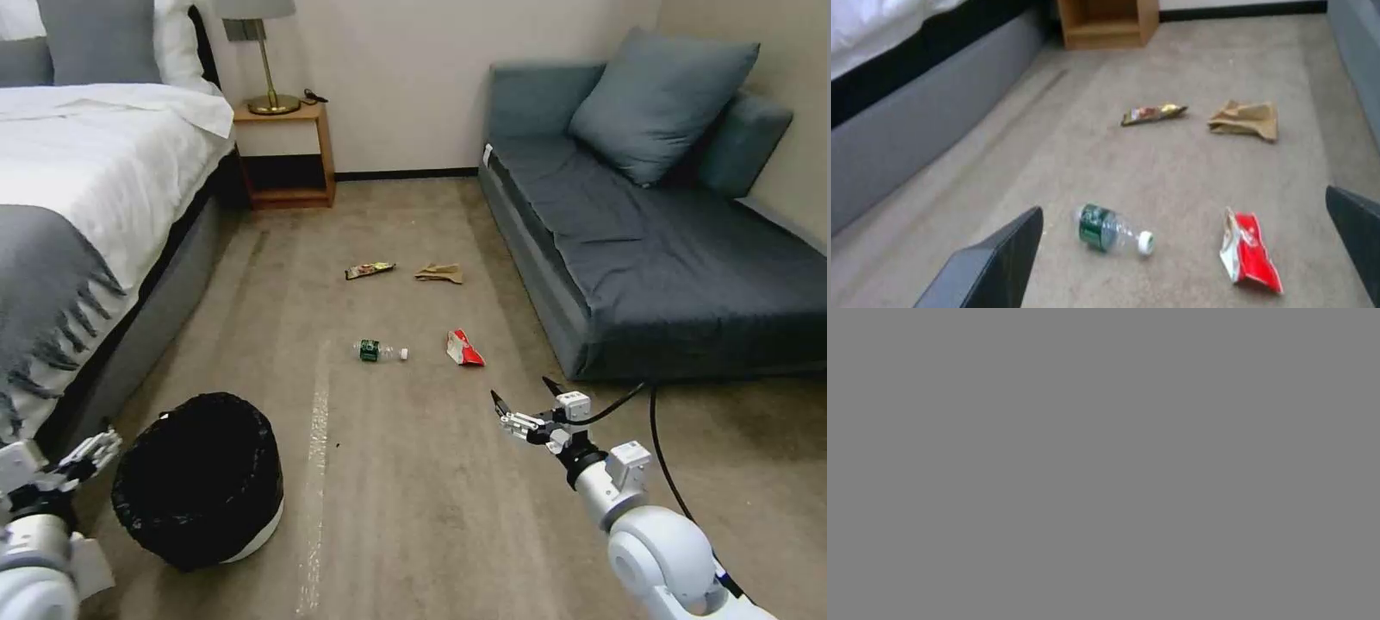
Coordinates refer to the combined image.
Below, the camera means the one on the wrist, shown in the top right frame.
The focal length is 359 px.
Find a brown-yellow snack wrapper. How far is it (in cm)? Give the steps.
Position in the image: (1153, 113)
Edges: (1123, 118), (1187, 107)
Span in pixels = √((1187 - 1123)² + (118 - 107)²) = 65 px
Real span ≈ 20.2 cm
Distance = focal length × real span / span in pixels = 359 × 20.2 / 65 = 111.6 cm
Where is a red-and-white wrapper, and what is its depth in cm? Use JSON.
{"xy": [1250, 258], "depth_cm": 59.3}
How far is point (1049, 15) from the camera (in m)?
1.772
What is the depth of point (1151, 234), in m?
0.672
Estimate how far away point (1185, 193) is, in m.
0.815
